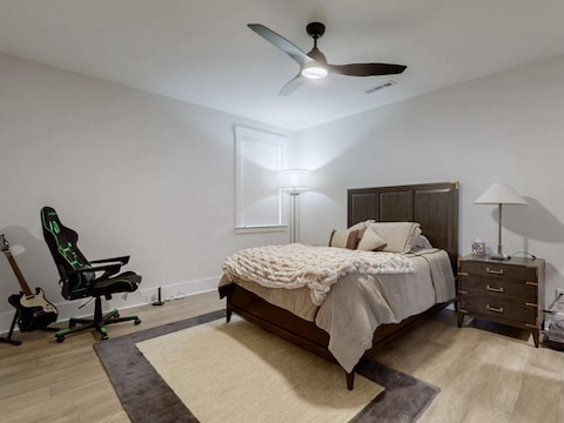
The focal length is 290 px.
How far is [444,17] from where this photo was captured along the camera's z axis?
218 centimetres

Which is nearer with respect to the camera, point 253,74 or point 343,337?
point 343,337

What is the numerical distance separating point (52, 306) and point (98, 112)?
213 cm

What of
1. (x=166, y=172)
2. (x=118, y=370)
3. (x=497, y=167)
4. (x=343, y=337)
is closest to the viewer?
(x=343, y=337)

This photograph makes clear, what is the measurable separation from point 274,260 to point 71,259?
6.51 ft

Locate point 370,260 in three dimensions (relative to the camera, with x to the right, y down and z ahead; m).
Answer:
(0.71, 0.38, 2.22)

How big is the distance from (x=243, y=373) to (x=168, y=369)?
562mm

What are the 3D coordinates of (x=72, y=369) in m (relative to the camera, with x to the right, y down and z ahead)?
(-1.54, 1.18, 2.34)

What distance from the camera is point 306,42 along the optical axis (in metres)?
2.61

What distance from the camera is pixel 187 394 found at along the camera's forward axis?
193 centimetres

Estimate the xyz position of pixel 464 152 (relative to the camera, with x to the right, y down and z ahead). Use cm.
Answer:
(217, -70, 324)

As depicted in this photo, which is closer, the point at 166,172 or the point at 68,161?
the point at 68,161

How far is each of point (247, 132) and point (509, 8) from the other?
142 inches

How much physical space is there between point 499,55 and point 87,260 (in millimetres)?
4807

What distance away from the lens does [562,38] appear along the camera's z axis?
2321mm

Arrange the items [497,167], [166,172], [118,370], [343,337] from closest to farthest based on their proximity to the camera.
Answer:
[343,337], [118,370], [497,167], [166,172]

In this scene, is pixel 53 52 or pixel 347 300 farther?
pixel 53 52

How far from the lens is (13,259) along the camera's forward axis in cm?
300

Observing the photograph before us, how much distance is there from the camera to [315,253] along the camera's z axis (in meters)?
2.87

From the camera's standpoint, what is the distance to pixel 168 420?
5.56 feet

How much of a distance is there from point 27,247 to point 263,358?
2721mm

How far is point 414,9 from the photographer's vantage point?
2.13 m

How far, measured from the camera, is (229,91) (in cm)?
380
